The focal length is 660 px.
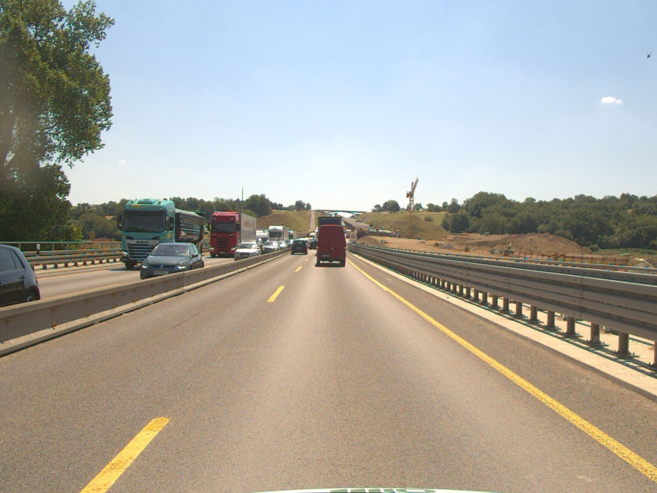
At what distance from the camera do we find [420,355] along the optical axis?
30.3 ft

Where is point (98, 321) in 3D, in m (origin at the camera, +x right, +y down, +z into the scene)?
(-4.26, 1.33, 12.41)

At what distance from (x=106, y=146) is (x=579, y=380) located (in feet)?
177

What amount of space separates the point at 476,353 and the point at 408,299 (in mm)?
9192

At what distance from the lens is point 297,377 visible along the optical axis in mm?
7629

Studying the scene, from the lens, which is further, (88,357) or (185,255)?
(185,255)

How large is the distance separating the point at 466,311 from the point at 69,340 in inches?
350

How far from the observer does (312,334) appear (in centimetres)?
1131

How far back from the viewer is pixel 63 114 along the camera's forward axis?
5510 centimetres

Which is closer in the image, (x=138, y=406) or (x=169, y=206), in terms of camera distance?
(x=138, y=406)

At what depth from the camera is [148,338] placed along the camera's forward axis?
1069 centimetres

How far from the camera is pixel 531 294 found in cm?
1276

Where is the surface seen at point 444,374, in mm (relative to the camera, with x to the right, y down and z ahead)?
(1386, 1453, 7851)

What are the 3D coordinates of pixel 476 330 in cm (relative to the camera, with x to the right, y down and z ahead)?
(271, 146, 1202)

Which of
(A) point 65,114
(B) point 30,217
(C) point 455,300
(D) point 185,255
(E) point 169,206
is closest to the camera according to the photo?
(C) point 455,300

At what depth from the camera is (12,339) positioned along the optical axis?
9.15 m

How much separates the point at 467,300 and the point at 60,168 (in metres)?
50.7

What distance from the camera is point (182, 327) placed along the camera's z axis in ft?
39.7

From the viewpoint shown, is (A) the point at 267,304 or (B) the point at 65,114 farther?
(B) the point at 65,114

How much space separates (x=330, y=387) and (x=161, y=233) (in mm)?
30279

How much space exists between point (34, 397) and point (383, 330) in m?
6.55

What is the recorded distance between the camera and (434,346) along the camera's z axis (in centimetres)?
1009

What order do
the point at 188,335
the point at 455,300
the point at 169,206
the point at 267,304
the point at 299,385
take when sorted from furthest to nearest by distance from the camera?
the point at 169,206
the point at 455,300
the point at 267,304
the point at 188,335
the point at 299,385
